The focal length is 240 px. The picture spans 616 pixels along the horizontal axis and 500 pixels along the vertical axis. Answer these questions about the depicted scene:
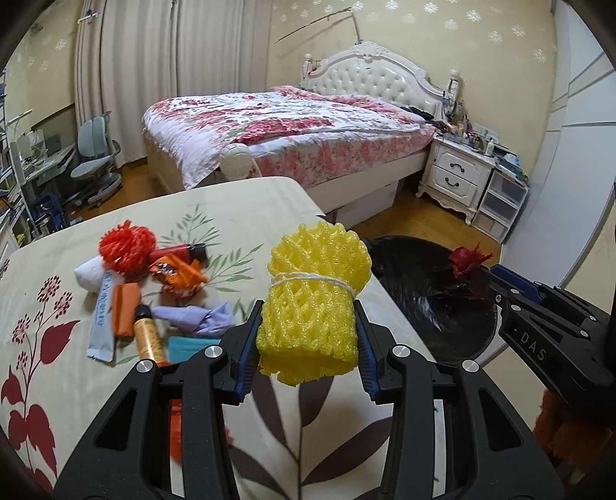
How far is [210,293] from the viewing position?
0.723ft

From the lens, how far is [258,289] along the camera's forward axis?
0.232 metres

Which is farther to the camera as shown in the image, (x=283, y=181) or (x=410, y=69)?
(x=410, y=69)

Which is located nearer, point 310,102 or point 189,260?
point 189,260

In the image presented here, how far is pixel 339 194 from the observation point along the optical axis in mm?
1064

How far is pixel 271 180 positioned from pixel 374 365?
0.400m

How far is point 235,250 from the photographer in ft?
0.890

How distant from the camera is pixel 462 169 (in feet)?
4.733

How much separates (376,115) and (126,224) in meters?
1.497

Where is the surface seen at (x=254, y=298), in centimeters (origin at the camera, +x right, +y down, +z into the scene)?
(-5.3, 4.8, 22.3)

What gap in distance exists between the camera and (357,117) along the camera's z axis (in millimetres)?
1120

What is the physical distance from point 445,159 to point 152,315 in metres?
1.932

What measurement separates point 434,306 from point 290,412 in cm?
38.7

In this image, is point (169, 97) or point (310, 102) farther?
point (169, 97)

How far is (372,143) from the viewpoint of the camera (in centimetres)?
102.2

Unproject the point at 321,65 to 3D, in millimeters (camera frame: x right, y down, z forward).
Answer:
(152, -2178, 2219)

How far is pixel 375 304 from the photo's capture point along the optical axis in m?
0.234

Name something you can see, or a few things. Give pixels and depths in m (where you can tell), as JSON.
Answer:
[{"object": "small bottle", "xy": [148, 335], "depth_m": 0.155}, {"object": "yellow foam net roll", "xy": [314, 296]}, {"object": "table", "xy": [231, 215], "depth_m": 0.326}, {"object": "tube", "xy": [102, 319]}, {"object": "orange wrapper", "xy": [177, 275], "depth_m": 0.192}, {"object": "white roll", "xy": [89, 271]}]
